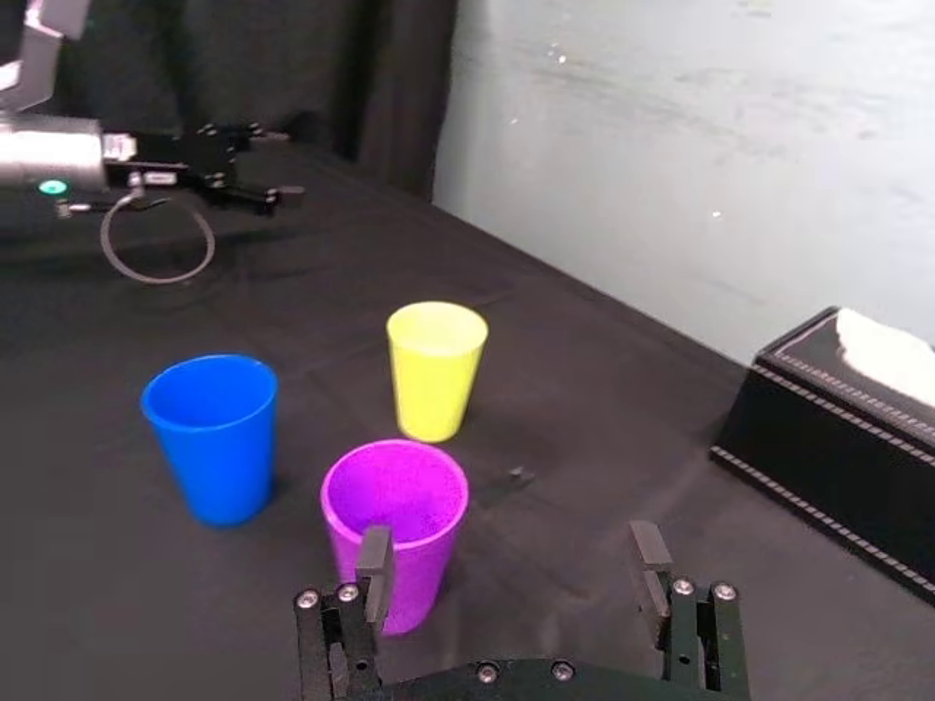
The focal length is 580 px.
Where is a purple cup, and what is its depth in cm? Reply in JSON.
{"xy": [403, 485], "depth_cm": 29.3}
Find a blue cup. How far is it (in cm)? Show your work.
Location: (209, 408)
Opposite edges: (209, 357), (209, 523)
Span in the image = 523 - 357 = 166 px
Actual span: about 9.4 cm
Depth = focal length * actual span / span in the image = 580 * 9.4 / 166 = 32.8 cm
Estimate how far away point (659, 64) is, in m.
0.77
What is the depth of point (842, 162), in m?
0.65
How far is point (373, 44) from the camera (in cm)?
93.4
